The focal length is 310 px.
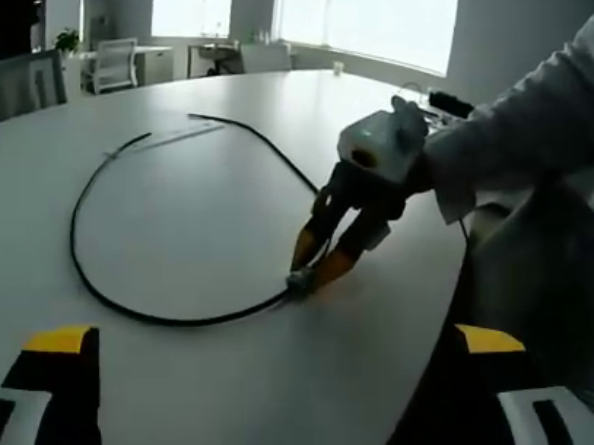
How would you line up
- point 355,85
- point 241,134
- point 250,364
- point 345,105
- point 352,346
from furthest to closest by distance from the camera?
point 355,85
point 345,105
point 241,134
point 352,346
point 250,364

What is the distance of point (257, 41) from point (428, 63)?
5.977 feet

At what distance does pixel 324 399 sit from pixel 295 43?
3066 mm

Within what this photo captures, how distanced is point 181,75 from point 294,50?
189.4 centimetres

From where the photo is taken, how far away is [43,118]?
0.651 m

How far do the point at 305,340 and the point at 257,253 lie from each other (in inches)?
4.86

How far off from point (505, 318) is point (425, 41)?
2.417 metres

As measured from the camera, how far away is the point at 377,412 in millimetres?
206

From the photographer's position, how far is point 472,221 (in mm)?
475

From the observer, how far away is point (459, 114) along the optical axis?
4.512 ft

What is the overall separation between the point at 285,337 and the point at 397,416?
0.395 feet

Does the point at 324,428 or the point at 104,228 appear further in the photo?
the point at 104,228

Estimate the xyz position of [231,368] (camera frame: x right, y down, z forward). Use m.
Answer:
(-0.050, 0.118, 0.225)

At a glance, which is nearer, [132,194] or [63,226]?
[63,226]

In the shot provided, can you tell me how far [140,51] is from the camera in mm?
2986

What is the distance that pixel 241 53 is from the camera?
1.586 metres

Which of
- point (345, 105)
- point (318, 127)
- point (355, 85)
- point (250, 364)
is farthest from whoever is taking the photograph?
point (355, 85)

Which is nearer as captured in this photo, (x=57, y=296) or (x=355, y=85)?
(x=57, y=296)

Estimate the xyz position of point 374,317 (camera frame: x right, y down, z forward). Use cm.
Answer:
(7.7, 9.4, 28.9)

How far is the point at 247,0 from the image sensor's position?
2721 mm

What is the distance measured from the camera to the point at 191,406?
0.190 metres

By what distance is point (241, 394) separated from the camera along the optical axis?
20.7 centimetres

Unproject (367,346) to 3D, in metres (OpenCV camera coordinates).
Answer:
(0.064, 0.113, 0.260)
